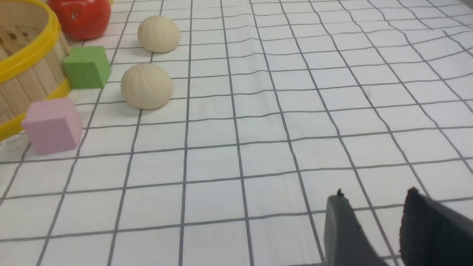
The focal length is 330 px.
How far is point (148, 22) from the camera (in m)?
0.419
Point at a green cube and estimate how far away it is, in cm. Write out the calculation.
Position in the image: (86, 65)
Edge pixels: (86, 46), (87, 88)
Size in the image = √((87 − 86)² + (88 − 46)²) = 42 px
True size ≈ 4.7 cm
Depth = focal length × true size ÷ size in the image = 330 × 4.7 ÷ 42 = 36.9 cm
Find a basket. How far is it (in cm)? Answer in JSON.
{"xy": [33, 43], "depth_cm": 32.0}
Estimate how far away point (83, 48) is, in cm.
38.2
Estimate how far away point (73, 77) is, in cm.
37.1
